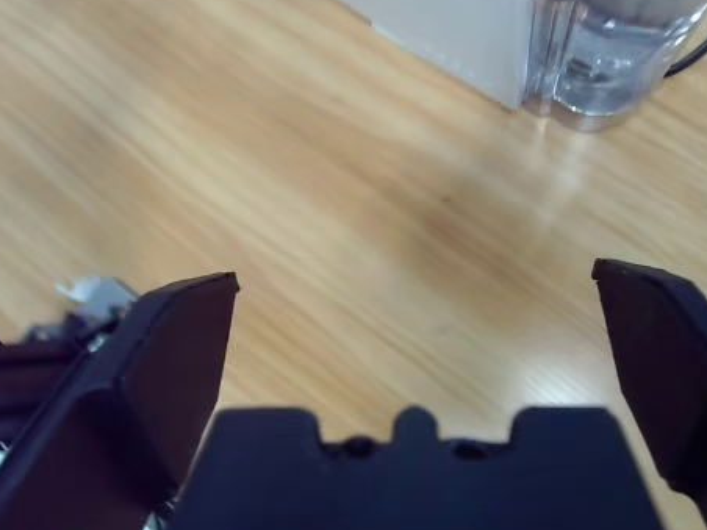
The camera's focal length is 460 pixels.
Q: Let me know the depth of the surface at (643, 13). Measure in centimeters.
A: 17.8
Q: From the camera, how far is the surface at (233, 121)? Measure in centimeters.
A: 37.9
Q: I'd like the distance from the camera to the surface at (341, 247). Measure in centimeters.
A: 33.9
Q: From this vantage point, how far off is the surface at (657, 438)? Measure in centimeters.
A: 8.2
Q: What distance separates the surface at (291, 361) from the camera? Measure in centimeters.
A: 34.0
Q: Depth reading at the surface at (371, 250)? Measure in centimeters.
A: 33.2
